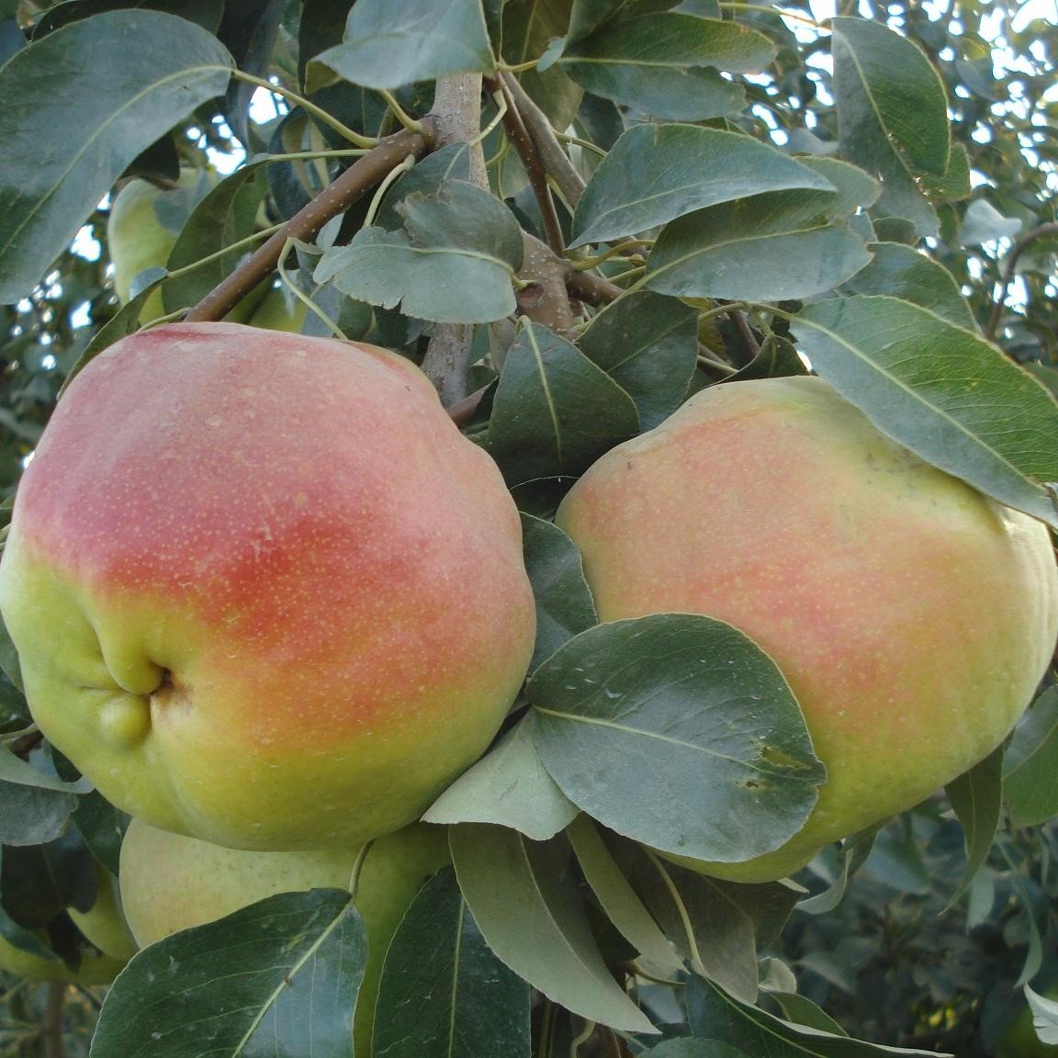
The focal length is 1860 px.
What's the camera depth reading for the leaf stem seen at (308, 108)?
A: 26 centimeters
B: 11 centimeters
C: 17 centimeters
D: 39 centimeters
D
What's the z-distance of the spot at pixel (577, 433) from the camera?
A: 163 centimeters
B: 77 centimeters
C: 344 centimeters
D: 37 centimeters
D
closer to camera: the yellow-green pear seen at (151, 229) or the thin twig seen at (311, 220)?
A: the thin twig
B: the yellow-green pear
A
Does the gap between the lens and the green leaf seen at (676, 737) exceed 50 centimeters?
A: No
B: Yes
A
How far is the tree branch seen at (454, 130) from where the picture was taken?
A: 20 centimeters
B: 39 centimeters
B
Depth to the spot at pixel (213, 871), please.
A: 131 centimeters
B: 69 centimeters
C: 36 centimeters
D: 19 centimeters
C
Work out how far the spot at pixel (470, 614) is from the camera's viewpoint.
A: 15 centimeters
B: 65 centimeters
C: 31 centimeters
C
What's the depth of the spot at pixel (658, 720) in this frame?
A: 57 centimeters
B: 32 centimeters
B
